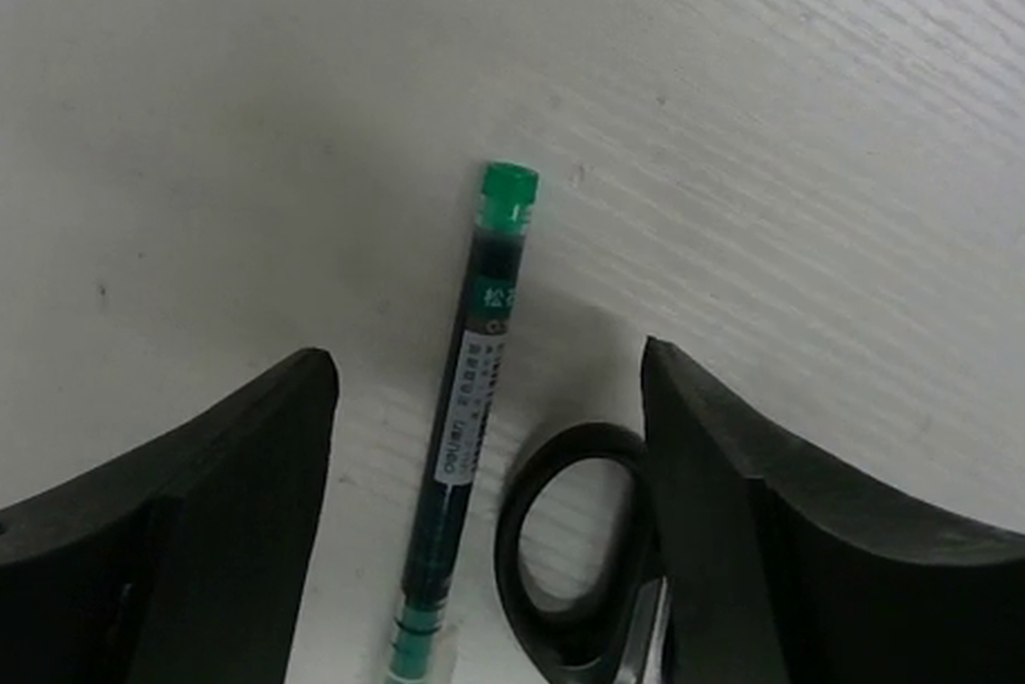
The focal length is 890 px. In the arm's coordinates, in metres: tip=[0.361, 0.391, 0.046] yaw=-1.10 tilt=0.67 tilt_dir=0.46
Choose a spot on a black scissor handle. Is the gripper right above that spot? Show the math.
Black scissor handle: at (581, 568)
Going straight down, the gripper lands at: (488, 348)
Error right in the image ~ 0.017 m
Error up in the image ~ -0.049 m
Image right, in the arm's axes = (cos(yaw), sin(yaw)) = (cos(-1.10), sin(-1.10)) = (0.454, -0.891)
Image up, in the arm's axes = (-sin(yaw), cos(yaw)) = (0.891, 0.454)
Move = error right * image right + error up * image up = 0.017 * (0.454, -0.891) + (-0.049) * (0.891, 0.454) = (-0.036, -0.037) m
Target = tip + move = (0.361, 0.391) + (-0.036, -0.037) = (0.325, 0.354) m
Distance to move = sqrt((-0.036)**2 + (-0.037)**2) = 0.052 m
Lined up (within 0.02 m)? 0.052 >= 0.02, so no
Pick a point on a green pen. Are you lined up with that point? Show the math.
Green pen: at (465, 423)
Going straight down, the gripper lands at: (488, 348)
Error right in the image ~ -0.005 m
Error up in the image ~ -0.014 m
Image right, in the arm's axes = (cos(yaw), sin(yaw)) = (cos(-1.10), sin(-1.10)) = (0.454, -0.891)
Image up, in the arm's axes = (-sin(yaw), cos(yaw)) = (0.891, 0.454)
Move = error right * image right + error up * image up = -0.005 * (0.454, -0.891) + (-0.014) * (0.891, 0.454) = (-0.015, -0.002) m
Target = tip + move = (0.361, 0.391) + (-0.015, -0.002) = (0.346, 0.389) m
Distance to move = sqrt((-0.015)**2 + (-0.002)**2) = 0.015 m
Lined up (within 0.02 m)? 0.015 < 0.02, so yes
